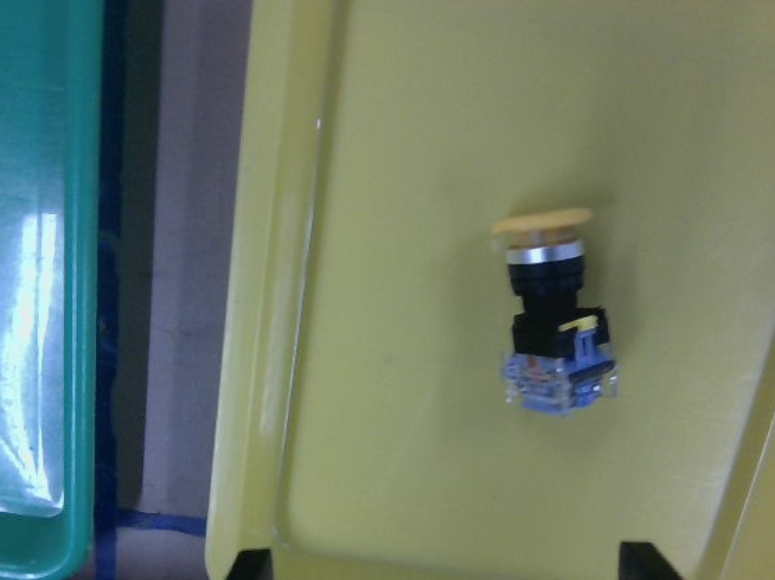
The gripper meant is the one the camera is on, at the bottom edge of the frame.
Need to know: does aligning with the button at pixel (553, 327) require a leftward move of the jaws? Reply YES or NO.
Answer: NO.
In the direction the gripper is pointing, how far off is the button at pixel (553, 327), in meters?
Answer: I'd say 0.095 m.
